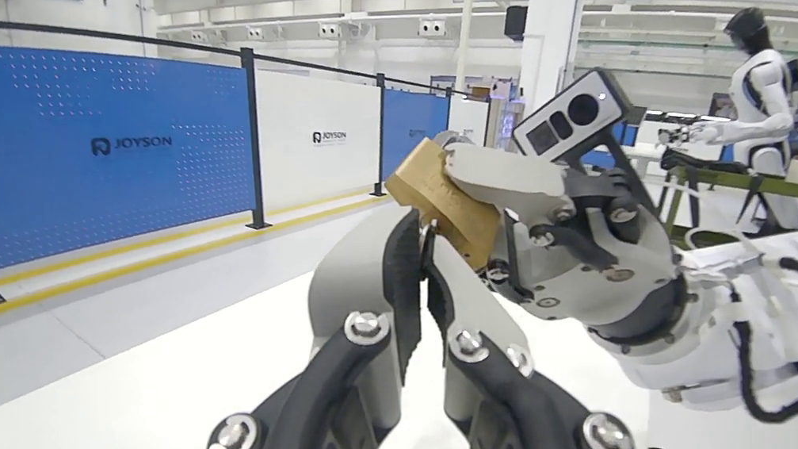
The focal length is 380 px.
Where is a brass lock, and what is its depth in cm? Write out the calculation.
Position in the image: (437, 193)
Edges: (403, 161), (494, 241)
Size in the image = √((494 - 403)² + (241 - 161)²) = 121 px
Real size ≈ 4.4 cm
Depth = focal length · real size / size in the image = 380 · 4.4 / 121 = 13.8 cm
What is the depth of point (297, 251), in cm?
231.5
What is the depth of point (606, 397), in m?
0.466
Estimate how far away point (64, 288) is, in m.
1.605
